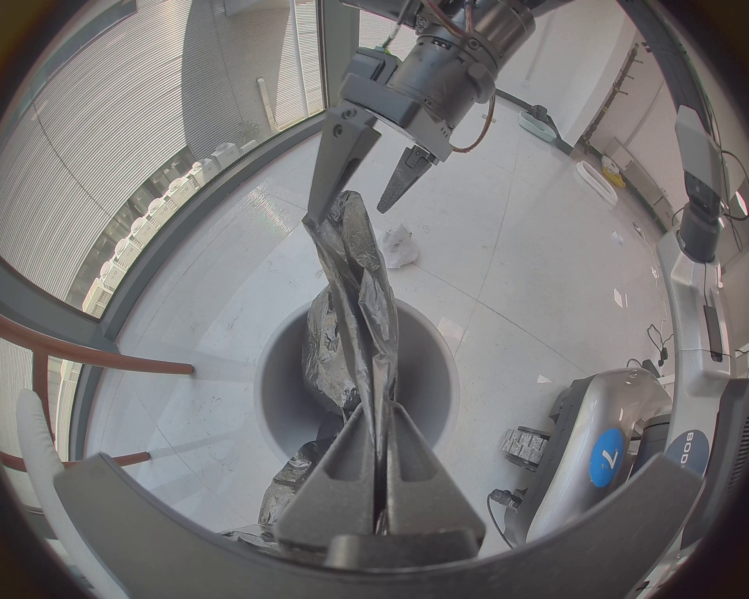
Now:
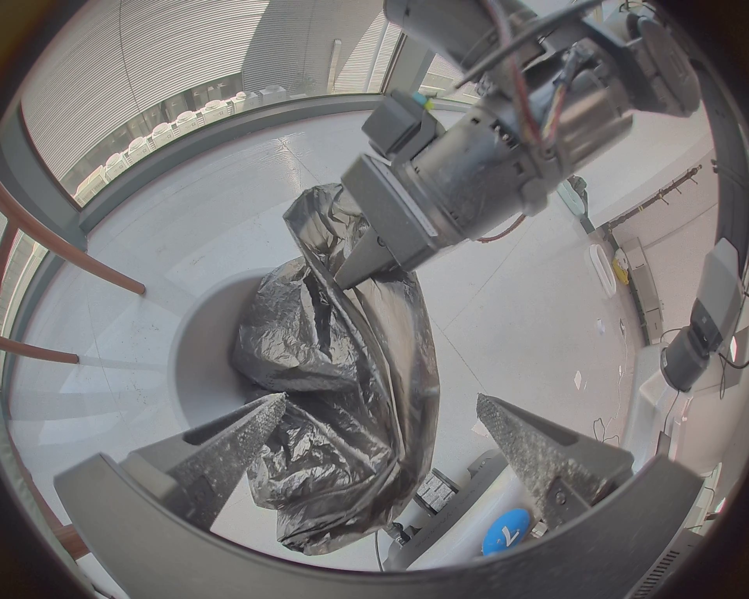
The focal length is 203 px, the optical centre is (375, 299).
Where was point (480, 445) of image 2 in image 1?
[551, 392]
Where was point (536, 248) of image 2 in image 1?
[528, 190]
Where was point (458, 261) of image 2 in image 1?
[464, 230]
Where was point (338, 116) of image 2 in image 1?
[299, 147]
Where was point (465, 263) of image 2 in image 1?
[471, 230]
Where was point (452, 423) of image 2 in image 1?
[519, 380]
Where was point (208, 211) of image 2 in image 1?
[223, 277]
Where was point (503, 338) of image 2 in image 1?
[534, 284]
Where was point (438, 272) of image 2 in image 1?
[451, 249]
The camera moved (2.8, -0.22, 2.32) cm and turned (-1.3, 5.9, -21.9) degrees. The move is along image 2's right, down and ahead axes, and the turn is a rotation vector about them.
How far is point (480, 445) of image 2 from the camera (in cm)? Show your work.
In image 1: (551, 392)
Lens distortion: too large to triangulate
Estimated depth ≈ 45.3 cm
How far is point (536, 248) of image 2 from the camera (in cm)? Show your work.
In image 1: (528, 190)
Lens distortion: too large to triangulate
Estimated depth ≈ 79.7 cm
